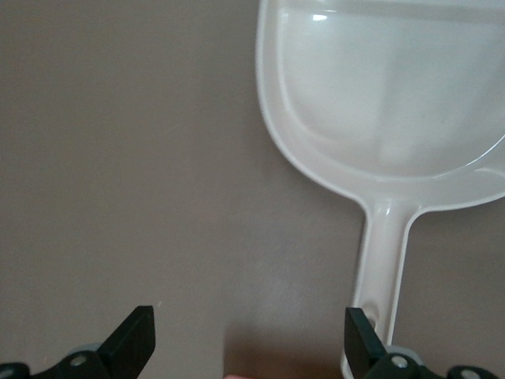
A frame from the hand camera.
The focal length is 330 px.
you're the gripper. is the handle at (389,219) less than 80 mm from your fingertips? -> No
